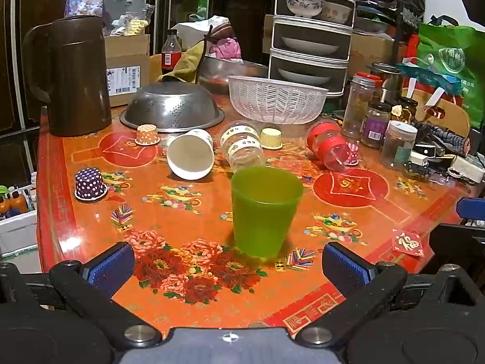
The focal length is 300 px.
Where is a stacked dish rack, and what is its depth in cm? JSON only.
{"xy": [314, 8], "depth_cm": 66.4}
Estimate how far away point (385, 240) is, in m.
0.355
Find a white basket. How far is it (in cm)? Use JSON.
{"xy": [277, 98], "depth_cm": 59.0}
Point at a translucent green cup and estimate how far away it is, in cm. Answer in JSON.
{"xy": [265, 210], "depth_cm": 27.2}
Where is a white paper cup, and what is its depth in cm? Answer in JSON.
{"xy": [190, 155], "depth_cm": 43.9}
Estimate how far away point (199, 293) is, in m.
0.275
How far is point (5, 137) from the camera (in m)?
0.987
